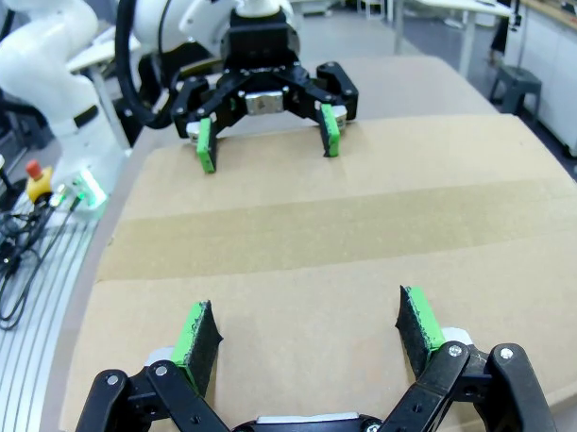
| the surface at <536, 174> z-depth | 8.4 in. |
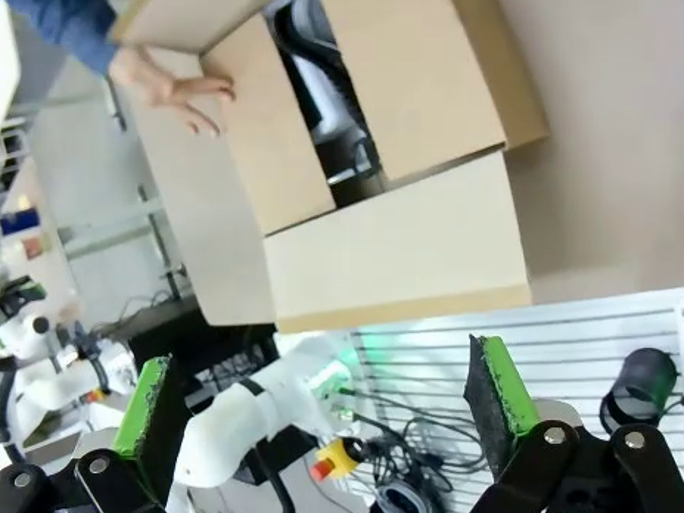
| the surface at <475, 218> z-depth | 17.0 in. |
